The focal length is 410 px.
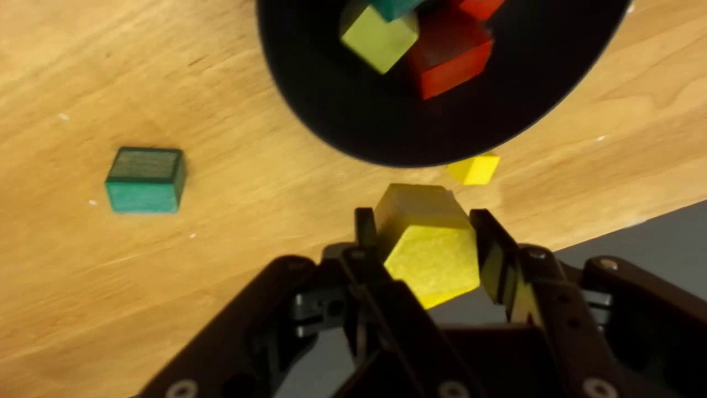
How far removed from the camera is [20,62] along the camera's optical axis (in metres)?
0.227

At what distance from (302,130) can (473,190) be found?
0.163 metres

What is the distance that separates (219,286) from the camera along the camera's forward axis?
1.296ft

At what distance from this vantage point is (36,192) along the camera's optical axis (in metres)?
0.289

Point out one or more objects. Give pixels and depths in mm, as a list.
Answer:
- yellow block [433,259]: 146 mm
- black bowl [386,133]: 246 mm

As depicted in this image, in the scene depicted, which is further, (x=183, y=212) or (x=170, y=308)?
(x=170, y=308)

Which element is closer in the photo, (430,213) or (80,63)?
(430,213)

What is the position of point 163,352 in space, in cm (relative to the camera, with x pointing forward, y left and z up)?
(46.7, 22.0, -17.5)

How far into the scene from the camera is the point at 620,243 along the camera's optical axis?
457mm

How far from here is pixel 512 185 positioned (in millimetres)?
360

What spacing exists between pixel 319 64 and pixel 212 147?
0.350ft

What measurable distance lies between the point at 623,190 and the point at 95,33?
0.440 m

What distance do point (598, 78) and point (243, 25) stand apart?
24.9 centimetres

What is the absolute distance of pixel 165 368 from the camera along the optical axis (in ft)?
0.264

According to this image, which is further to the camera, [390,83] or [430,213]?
[390,83]

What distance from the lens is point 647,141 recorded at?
348mm

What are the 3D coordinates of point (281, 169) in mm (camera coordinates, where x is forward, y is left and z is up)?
(308, 56, 24)

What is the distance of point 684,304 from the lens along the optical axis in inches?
3.98
